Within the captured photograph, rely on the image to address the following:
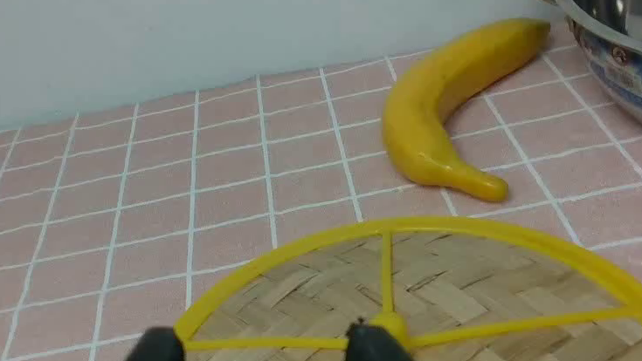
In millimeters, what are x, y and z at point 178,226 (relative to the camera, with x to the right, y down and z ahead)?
(-77, 25, 420)

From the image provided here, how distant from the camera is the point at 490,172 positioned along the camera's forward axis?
0.419 m

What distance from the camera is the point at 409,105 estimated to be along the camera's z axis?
0.445 metres

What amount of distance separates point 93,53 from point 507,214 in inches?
12.81

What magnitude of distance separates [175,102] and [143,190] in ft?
0.342

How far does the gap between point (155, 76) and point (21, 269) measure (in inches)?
8.23

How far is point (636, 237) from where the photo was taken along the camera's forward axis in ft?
1.193

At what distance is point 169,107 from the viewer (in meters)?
0.532

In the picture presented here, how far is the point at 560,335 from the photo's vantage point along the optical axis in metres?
0.295

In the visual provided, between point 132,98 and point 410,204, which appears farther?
point 132,98

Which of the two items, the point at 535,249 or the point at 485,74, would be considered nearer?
the point at 535,249

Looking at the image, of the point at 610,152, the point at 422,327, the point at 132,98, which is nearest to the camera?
the point at 422,327

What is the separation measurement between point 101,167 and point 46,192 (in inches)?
1.44

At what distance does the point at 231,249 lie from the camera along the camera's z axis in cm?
39.7

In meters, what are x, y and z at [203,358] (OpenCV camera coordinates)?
(-0.048, 0.073, 0.317)

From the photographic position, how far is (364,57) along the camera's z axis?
57.3cm

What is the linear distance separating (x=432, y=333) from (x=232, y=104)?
0.267 m

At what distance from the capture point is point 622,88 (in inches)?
16.36

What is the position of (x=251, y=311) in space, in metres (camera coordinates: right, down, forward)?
(-0.030, 0.056, 0.336)

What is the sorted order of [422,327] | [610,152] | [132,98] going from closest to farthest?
[422,327]
[610,152]
[132,98]

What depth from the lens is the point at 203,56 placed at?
568 mm

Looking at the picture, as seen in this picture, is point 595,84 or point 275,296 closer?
point 275,296

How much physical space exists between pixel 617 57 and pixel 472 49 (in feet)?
0.350
